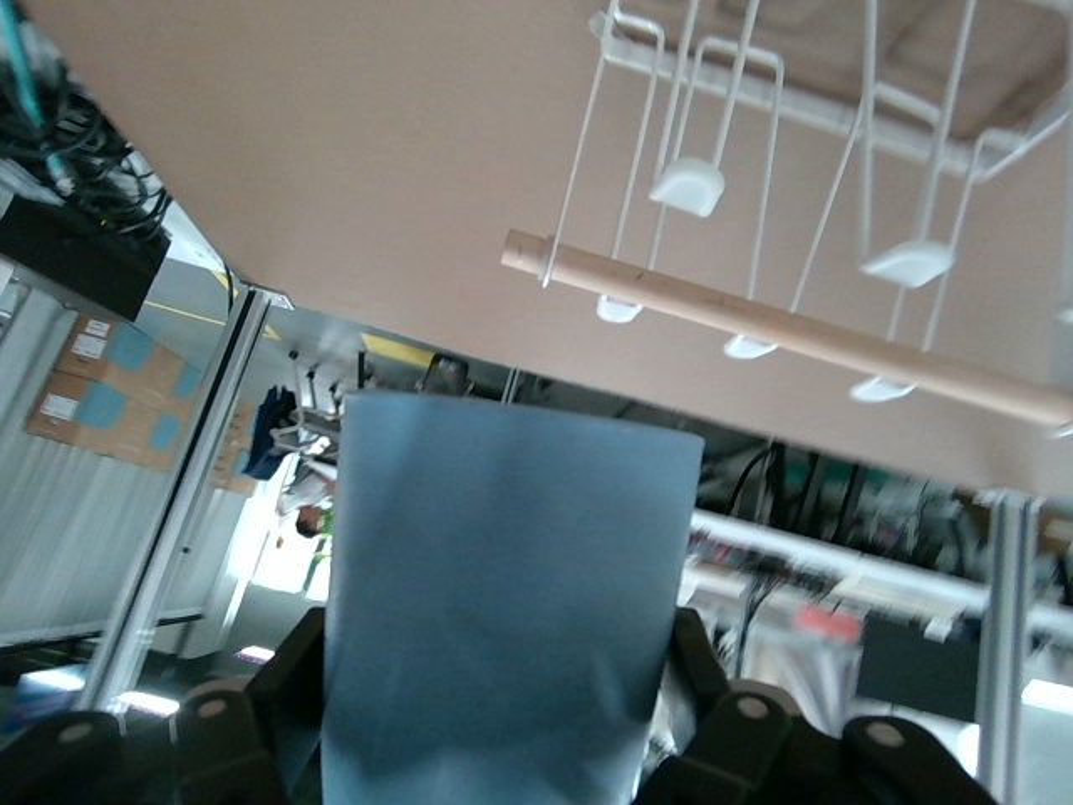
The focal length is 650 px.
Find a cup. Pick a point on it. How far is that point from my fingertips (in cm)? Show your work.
Where the fingertips would meet: pixel (500, 655), depth ≈ 16.4 cm
Cup: pixel (503, 572), depth ≈ 11.6 cm
Forward = object depth − fingertip depth = 11.6 − 16.4 = -4.8 cm
Right of the fingertips ≈ 0.4 cm
Down from the fingertips ≈ -3.3 cm
Distance = √(forward² + right² + down²) = √((-4.8)² + 0.4² + (-3.3)²) = 5.8 cm
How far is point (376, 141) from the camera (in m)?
0.50
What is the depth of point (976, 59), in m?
0.31
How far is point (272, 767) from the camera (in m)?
0.09
